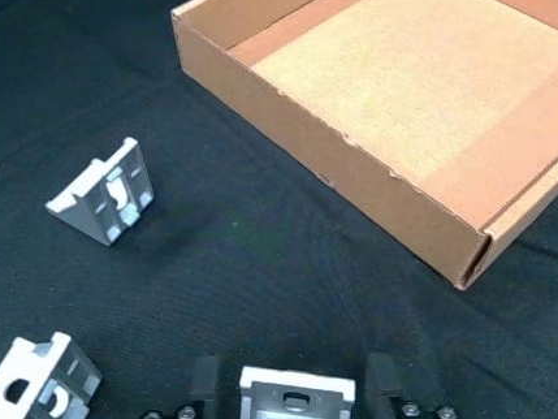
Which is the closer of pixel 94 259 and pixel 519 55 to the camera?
pixel 94 259

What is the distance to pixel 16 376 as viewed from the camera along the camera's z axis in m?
0.19

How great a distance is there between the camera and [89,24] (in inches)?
13.02

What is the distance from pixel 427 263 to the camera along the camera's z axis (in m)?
0.23

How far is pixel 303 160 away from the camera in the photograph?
0.26 metres

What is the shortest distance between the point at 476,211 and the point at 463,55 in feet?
0.38

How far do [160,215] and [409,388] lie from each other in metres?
0.13

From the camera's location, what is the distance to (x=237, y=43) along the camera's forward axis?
12.37 inches

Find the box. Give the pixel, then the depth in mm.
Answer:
(451, 60), 308 mm

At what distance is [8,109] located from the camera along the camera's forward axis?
28.4 centimetres

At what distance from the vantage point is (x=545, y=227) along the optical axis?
0.797 ft

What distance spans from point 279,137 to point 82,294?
0.398 feet

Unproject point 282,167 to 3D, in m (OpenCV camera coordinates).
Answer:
(0.002, -0.021, 0.260)

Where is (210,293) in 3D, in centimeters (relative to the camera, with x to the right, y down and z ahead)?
(-3.0, 3.6, 21.9)

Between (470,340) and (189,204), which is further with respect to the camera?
(189,204)

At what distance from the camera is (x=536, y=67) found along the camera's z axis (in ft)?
1.00

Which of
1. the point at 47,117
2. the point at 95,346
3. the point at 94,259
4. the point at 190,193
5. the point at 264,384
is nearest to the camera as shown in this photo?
the point at 264,384

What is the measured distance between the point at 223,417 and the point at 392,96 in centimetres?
19.1
